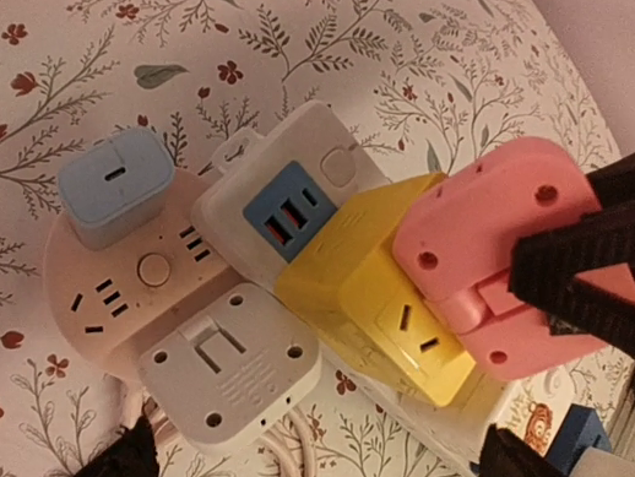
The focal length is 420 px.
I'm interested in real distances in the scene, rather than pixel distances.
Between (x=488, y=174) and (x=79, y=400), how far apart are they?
0.198 metres

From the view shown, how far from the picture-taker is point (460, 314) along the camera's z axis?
11.3cm

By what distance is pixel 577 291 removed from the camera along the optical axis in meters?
0.088

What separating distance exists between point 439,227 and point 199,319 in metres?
0.107

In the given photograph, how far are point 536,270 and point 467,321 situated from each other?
0.030 m

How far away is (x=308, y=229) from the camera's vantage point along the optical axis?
0.174 meters

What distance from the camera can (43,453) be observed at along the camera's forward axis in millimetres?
155

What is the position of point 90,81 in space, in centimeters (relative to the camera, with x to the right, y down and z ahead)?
(-13.0, -9.0, 20.5)

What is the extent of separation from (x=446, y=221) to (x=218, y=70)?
0.645 ft

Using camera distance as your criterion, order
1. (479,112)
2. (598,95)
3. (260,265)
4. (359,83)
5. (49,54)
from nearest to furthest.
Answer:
(260,265) < (49,54) < (359,83) < (479,112) < (598,95)

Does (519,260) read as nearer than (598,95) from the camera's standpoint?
Yes

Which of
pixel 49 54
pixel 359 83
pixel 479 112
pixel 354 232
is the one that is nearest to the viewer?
pixel 354 232

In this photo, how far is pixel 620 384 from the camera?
1.244 ft

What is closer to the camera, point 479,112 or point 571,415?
point 571,415

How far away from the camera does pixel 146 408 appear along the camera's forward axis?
18.4cm

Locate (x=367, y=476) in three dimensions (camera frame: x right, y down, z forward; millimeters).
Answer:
(30, 145, 227)

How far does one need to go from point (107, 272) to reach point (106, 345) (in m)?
0.031

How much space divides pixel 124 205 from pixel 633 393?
563 millimetres

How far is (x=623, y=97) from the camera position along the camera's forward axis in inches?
19.36

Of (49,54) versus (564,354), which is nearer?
(564,354)

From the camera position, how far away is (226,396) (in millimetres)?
140

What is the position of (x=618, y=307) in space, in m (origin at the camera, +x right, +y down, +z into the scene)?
(0.075, 0.017, 0.085)

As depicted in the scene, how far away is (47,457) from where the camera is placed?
15.6 cm
